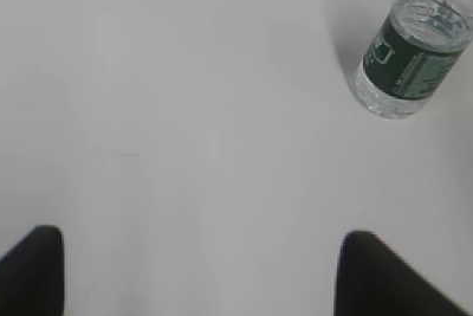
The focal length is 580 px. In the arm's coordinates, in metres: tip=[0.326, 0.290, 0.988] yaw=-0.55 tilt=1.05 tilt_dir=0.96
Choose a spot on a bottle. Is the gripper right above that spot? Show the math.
Bottle: at (421, 38)
Spot straight below the gripper: below the image
Gap right in the image ≈ 0.153 m
Gap up in the image ≈ 0.213 m
Image right, in the arm's axes = (cos(yaw), sin(yaw)) = (cos(-0.55), sin(-0.55)) = (0.853, -0.523)
Image up, in the arm's axes = (-sin(yaw), cos(yaw)) = (0.523, 0.853)
Move = gap right · image right + gap up · image up = 0.153 · (0.853, -0.523) + 0.213 · (0.523, 0.853) = (0.242, 0.102) m
Goal = tip + move = (0.326, 0.290) + (0.242, 0.102) = (0.568, 0.392) m
Distance to move = √(0.242² + 0.102²) = 0.263 m
Lined up (within 0.02 m)? 0.263 ≥ 0.02, so no
